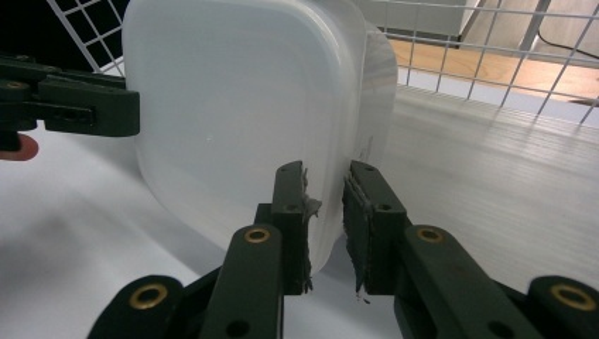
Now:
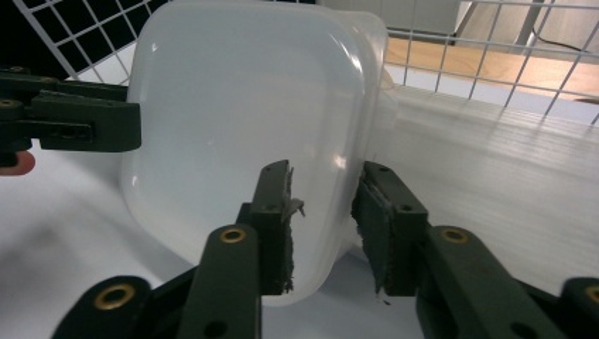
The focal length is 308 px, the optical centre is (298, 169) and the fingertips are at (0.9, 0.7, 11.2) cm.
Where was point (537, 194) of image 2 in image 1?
[527, 186]
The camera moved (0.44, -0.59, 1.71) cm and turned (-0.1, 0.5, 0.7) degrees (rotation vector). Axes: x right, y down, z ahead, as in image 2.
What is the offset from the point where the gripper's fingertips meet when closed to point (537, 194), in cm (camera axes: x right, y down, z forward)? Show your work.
Same point in image 1: (527, 186)
Lens distortion: small
Corrected for the turn = (527, 186) rotated by (0.1, -0.5, -0.7) degrees = (523, 183)
Parallax in x = 523 - 537 = -14 px
Pixels from centre = 523 - 298 = 225 px
Depth = (focal length × move right - pixels from centre × move ahead) / parallax = (308 × 0.44 - 225 × 1.71) / (-14) = (135.52 - 384.75) / (-14) = -249.23 / (-14) = 17.8 cm
Right of the camera = (x - centre x) × depth / focal length = (537 - 298) × 17.8 / 308 = 13.8 cm
Down from the camera = (y - centre y) × depth / focal length = (194 - 169) × 17.8 / 308 = 1.4 cm
From the fingertips = (right, down, depth) - fingertips = (13.8, 1.4, 17.8) - (0.9, 0.7, 11.2) = (12.9, 0.7, 6.6) cm
Is that point where the fingertips would close? no
